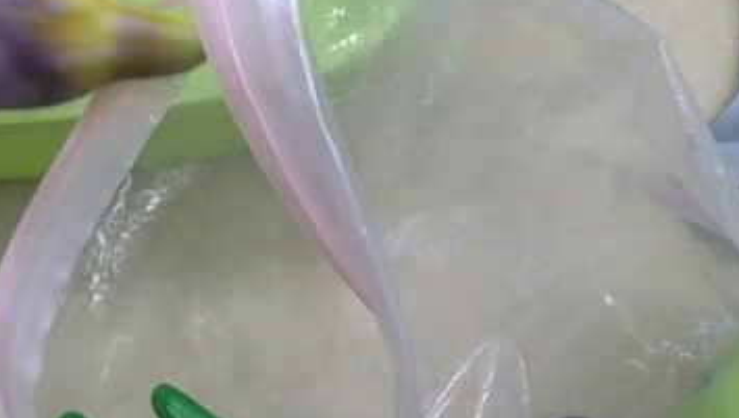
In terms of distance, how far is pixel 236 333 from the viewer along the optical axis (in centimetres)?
31.2

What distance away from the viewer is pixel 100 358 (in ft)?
0.999

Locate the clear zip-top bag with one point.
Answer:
(602, 269)

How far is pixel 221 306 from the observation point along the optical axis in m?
0.316

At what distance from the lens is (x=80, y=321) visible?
0.309m

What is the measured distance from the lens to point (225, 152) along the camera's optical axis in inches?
13.12

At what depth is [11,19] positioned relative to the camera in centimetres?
18.3

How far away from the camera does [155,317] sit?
0.312 meters

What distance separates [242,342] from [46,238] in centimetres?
11.7

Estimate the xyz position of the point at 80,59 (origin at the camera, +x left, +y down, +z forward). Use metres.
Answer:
(0.059, -0.030, 0.191)

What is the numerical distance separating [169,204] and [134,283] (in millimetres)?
32

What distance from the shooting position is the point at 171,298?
31.6 cm

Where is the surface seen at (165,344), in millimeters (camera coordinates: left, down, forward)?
(69, 47, 308)
